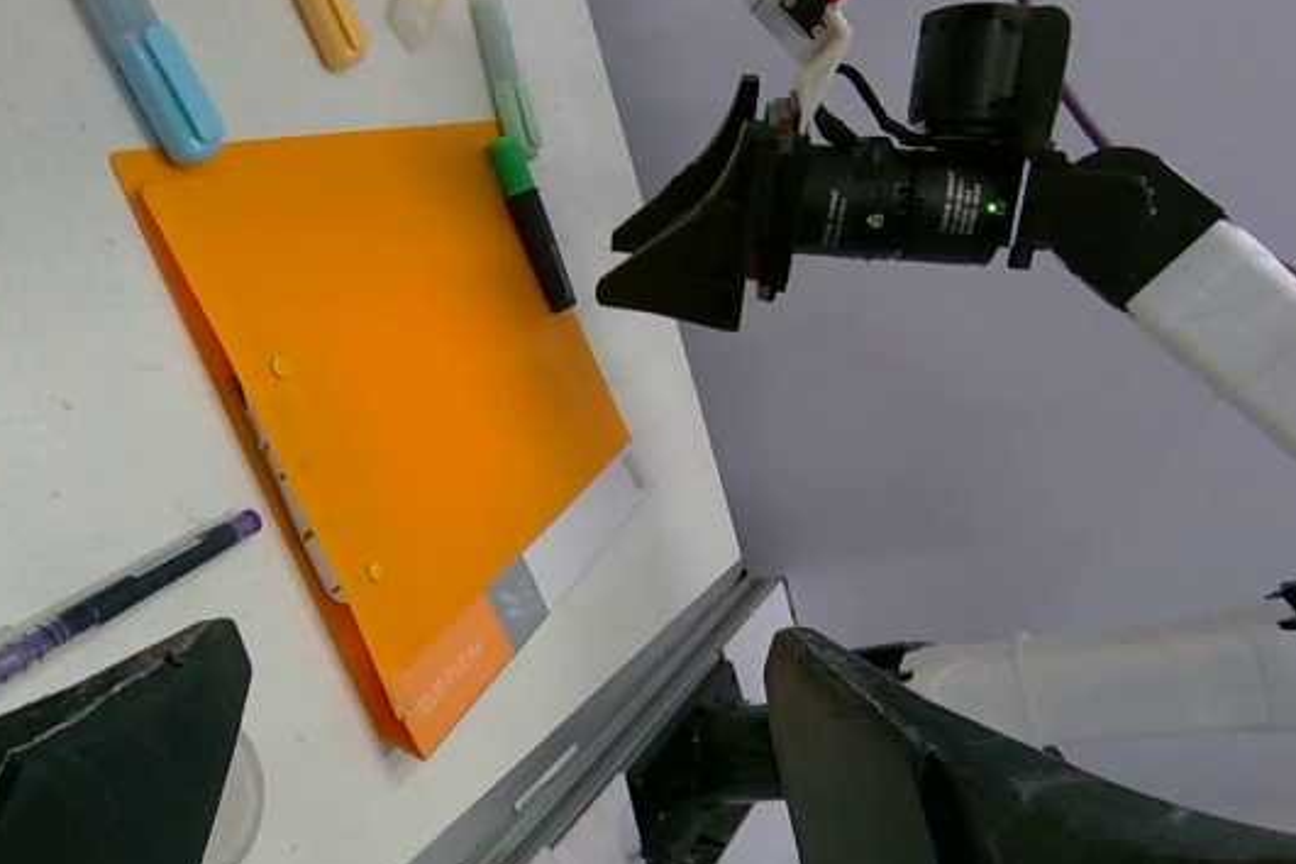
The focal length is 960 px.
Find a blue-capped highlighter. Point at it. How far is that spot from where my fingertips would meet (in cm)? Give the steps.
Where the fingertips would meet: at (501, 644), depth ≈ 14.9 cm
Blue-capped highlighter: at (145, 50), depth ≈ 32.7 cm
Ahead = object depth - fingertip depth = 32.7 - 14.9 = 17.8 cm
Right of the fingertips ≈ -12.9 cm
Down from the fingertips ≈ -18.4 cm
Total distance = √(ahead² + right² + down²) = √(17.8² + (-12.9)² + (-18.4)²) = 28.7 cm
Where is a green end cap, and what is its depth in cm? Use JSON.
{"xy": [508, 154], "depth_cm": 55.3}
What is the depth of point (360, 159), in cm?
44.6
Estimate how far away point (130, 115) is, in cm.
33.5
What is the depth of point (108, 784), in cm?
10.5
